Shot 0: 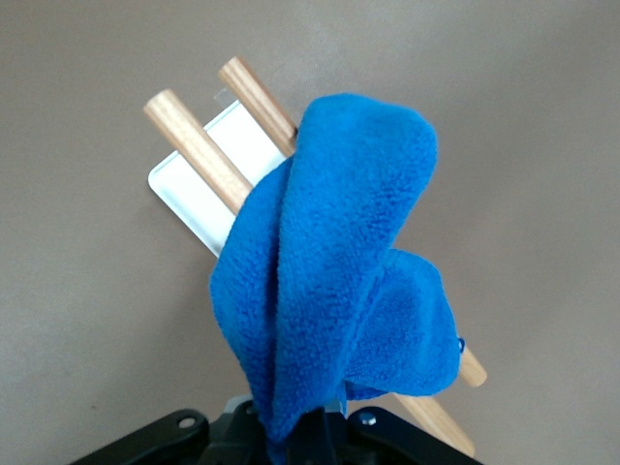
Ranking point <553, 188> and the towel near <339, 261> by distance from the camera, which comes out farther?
point <553, 188>
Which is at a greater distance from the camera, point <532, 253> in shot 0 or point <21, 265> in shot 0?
point <532, 253> in shot 0
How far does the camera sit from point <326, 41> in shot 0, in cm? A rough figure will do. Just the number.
30
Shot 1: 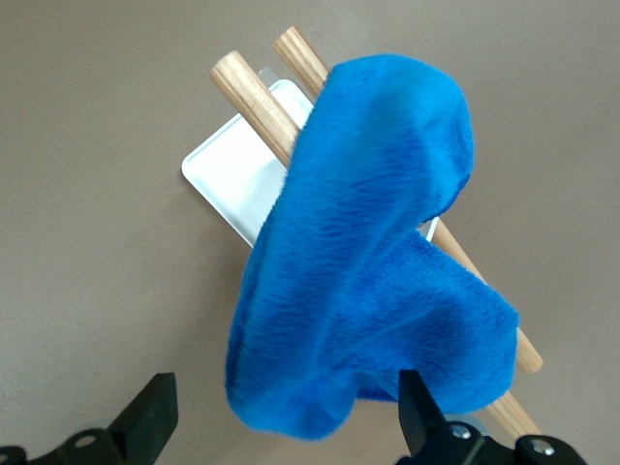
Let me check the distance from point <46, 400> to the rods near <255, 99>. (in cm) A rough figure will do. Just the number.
24
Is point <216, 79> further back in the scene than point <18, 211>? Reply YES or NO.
NO.
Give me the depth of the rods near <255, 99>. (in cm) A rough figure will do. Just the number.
14
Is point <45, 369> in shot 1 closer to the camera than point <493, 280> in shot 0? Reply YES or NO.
YES.
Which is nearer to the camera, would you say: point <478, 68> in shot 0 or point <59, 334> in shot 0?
point <59, 334> in shot 0
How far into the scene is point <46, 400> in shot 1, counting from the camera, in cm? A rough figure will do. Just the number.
24
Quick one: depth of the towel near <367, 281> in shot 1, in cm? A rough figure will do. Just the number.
14
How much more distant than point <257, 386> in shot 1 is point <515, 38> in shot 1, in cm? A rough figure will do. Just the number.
20
